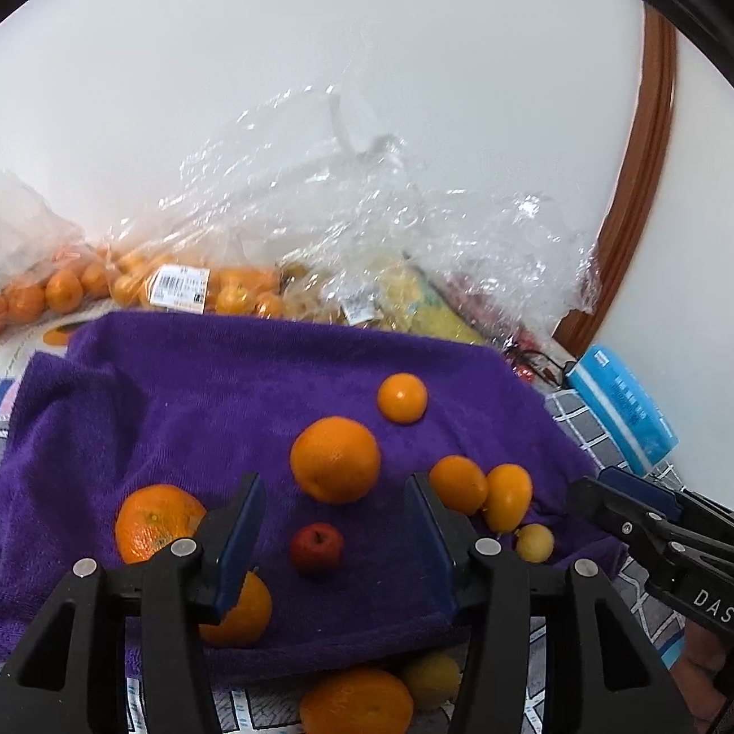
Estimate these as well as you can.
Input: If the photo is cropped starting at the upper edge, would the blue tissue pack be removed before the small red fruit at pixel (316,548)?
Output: yes
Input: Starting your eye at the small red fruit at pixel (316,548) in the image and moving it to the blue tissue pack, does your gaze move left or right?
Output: right
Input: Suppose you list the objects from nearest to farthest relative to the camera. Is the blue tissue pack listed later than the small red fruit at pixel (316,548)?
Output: yes
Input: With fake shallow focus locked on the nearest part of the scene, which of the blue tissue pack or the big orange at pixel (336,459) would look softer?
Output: the blue tissue pack
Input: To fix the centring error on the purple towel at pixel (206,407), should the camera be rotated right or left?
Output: left
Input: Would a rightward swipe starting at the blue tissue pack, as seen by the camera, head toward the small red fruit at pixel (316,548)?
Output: no
